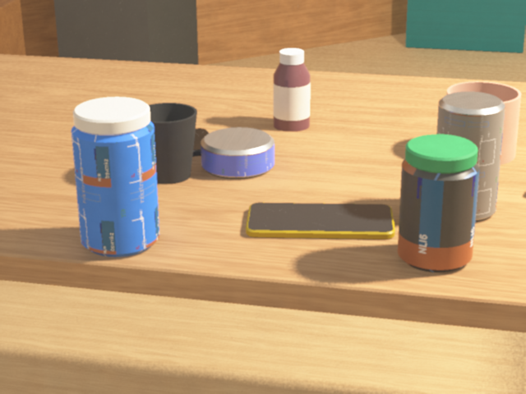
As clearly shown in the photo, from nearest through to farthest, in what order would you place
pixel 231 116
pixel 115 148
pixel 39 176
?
pixel 115 148
pixel 39 176
pixel 231 116

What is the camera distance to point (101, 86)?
150.7 centimetres

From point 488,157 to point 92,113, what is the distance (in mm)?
392

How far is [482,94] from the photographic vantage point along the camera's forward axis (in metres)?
1.064

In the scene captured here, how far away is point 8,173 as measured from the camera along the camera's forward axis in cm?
120.3

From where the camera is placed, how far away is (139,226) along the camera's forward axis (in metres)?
0.994

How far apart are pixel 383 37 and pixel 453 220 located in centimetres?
341.7

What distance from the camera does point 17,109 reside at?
141.5 centimetres

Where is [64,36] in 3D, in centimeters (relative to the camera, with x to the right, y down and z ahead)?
(-60.2, -48.8, 316.6)

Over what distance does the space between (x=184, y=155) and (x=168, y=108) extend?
0.067m

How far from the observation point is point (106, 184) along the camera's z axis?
3.175 feet

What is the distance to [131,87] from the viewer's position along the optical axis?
4.929 ft

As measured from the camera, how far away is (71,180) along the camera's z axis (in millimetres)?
1181

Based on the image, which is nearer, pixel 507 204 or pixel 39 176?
pixel 507 204

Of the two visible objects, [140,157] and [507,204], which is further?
[507,204]

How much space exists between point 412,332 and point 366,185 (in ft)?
3.398

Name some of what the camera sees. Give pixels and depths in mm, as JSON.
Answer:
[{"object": "bottle", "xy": [291, 92], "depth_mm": 1303}, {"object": "jar", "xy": [115, 176], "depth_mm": 965}]

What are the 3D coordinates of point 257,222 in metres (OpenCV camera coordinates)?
(-0.005, 0.026, 1.054)
